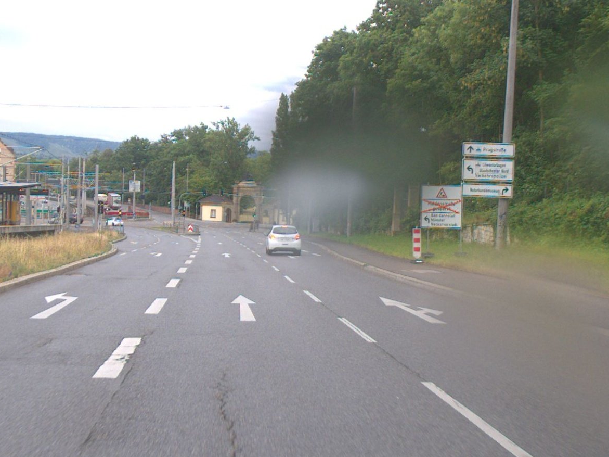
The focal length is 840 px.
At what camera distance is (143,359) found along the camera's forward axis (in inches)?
377

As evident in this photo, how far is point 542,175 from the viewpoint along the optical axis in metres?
37.5

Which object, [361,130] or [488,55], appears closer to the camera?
[488,55]

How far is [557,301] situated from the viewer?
1645 centimetres

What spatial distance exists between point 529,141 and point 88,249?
69.3 ft

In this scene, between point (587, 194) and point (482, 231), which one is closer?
point (587, 194)

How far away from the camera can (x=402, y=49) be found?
7004 centimetres

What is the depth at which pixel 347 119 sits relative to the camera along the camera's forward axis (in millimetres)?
76904

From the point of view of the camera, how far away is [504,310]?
15687 millimetres

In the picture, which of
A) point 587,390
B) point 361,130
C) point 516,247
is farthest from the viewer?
point 361,130

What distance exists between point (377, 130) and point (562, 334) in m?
59.1

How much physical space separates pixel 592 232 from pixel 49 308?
1985 cm

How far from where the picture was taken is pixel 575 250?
2742 cm

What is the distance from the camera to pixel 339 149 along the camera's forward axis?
235 feet

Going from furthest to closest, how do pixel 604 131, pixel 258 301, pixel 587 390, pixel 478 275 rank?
pixel 604 131
pixel 478 275
pixel 258 301
pixel 587 390

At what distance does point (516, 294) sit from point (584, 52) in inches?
950

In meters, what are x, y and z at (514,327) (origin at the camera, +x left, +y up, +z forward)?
(-3.28, -1.47, 13.33)

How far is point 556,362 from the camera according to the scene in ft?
32.7

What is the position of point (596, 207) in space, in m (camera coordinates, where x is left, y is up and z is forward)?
(-9.66, 0.66, 28.29)

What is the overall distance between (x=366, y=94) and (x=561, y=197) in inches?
1581

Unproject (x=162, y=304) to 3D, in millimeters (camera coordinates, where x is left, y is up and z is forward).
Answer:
(2746, -1399, 16100)

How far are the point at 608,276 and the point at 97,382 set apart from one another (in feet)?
49.2

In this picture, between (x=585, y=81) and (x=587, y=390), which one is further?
(x=585, y=81)
